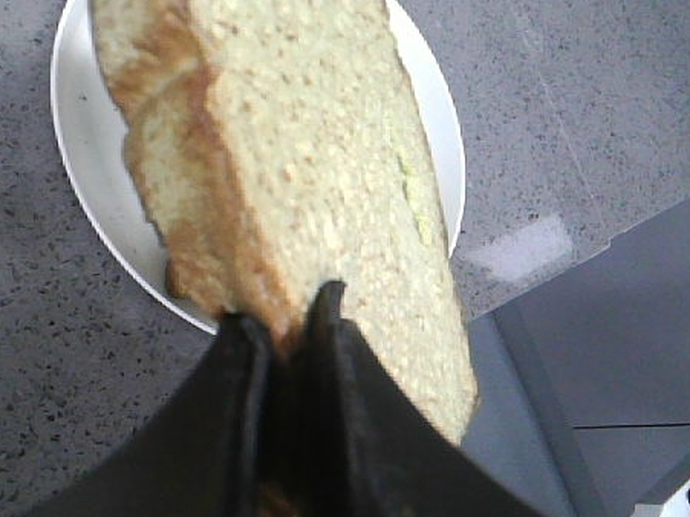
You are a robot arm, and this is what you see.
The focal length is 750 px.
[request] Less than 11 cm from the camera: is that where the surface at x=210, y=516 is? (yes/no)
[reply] yes
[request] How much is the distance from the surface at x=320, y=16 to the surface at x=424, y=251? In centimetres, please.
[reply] about 5.6 cm
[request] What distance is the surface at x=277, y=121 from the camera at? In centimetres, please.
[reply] about 12.2 cm
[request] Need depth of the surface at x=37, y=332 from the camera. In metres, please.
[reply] about 0.242 m
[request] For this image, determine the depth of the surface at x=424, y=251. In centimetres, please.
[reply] about 16.6 cm
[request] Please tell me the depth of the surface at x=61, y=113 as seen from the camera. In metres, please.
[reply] about 0.243 m
